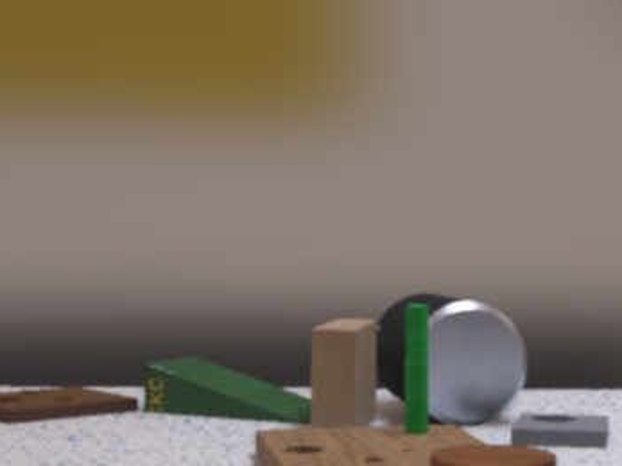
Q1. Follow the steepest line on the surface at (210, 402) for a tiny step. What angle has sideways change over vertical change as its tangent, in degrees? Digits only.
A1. 0

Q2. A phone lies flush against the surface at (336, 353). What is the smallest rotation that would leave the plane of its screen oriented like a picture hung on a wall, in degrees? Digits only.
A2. 0

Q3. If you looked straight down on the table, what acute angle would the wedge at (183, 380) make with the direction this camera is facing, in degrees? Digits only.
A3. 62

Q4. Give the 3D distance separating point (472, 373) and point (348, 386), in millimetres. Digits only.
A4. 85

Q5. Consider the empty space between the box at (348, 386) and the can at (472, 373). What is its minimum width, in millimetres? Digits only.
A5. 10

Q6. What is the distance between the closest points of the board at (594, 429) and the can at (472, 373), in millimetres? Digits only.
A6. 12

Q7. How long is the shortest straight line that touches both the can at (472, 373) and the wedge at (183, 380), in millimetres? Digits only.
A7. 31

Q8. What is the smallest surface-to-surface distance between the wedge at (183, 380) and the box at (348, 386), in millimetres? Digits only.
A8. 5

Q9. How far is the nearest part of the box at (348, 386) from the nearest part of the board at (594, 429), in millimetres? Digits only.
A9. 87

